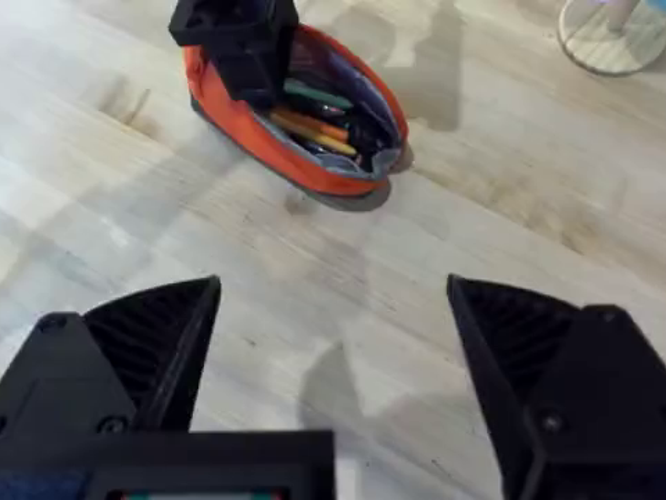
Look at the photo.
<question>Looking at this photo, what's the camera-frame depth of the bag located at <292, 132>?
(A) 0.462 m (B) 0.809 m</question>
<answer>A</answer>
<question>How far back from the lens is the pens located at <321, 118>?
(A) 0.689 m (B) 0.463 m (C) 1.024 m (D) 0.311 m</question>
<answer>B</answer>
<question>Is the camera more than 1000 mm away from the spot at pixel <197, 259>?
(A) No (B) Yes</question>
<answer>A</answer>
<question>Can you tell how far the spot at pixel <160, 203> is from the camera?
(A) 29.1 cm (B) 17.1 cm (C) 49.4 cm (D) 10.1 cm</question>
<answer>C</answer>
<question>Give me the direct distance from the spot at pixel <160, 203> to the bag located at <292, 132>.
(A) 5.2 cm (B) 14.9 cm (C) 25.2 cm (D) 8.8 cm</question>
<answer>B</answer>
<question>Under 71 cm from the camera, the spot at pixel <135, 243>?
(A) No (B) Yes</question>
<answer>B</answer>
